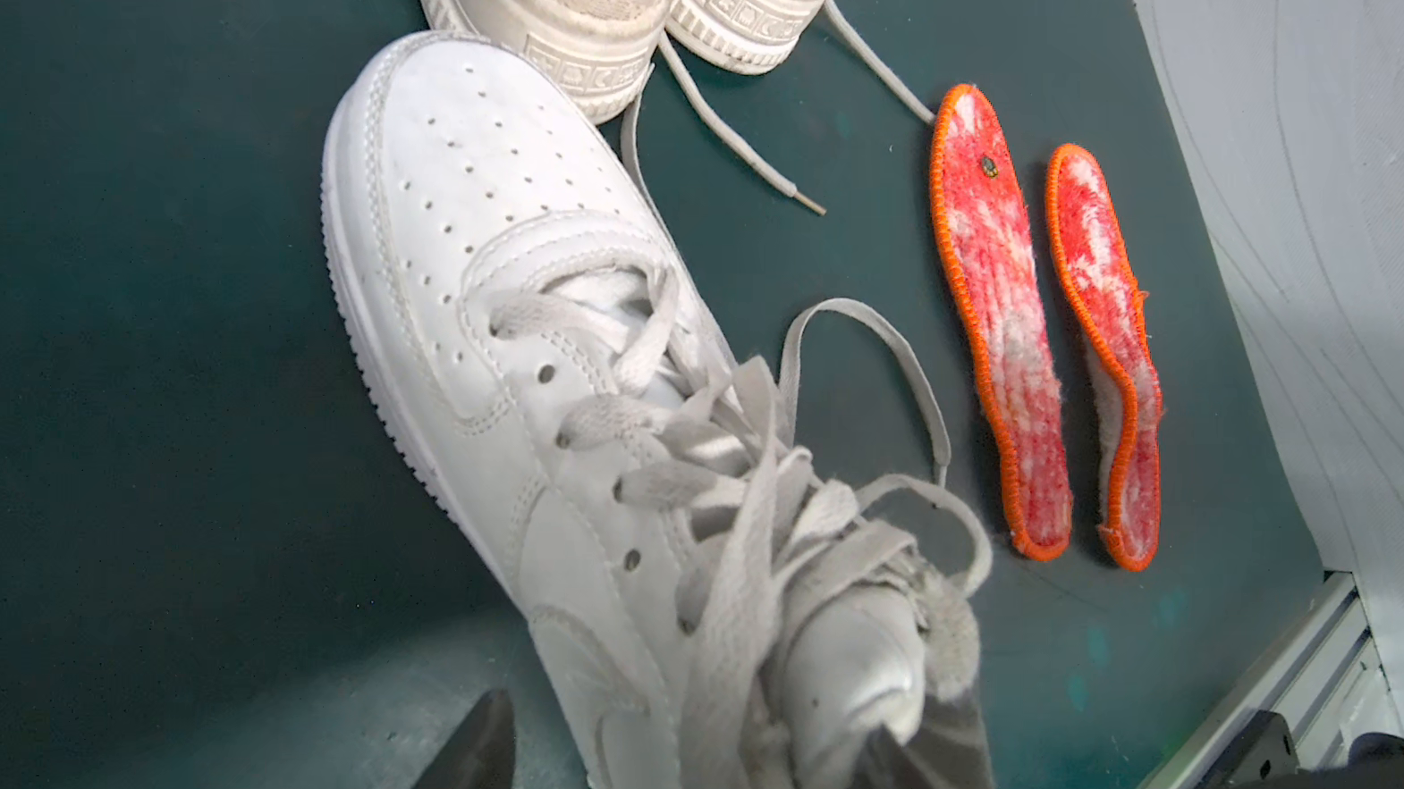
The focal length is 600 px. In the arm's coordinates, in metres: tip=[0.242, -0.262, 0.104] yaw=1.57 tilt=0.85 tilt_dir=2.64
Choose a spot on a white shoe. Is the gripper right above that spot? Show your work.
White shoe: at (748, 626)
Where the gripper would land: (675, 736)
Error right in the picture ≈ 0.004 m
Error up in the picture ≈ 0.017 m
Picture right, in the arm's axes = (cos(yaw), sin(yaw)) = (cos(1.57), sin(1.57)) = (0.001, 1.000)
Picture up, in the arm's axes = (-sin(yaw), cos(yaw)) = (-1.000, 0.001)
Move = error right × picture right + error up × picture up = 0.004 × (0.001, 1.000) + 0.017 × (-1.000, 0.001) = (-0.017, 0.004) m
New position = tip + move = (0.242, -0.262) + (-0.017, 0.004) = (0.225, -0.258) m
Distance to move = √((-0.017)² + 0.004²) = 0.017 m
Lined up (within 0.02 m)? 0.017 < 0.02, so yes
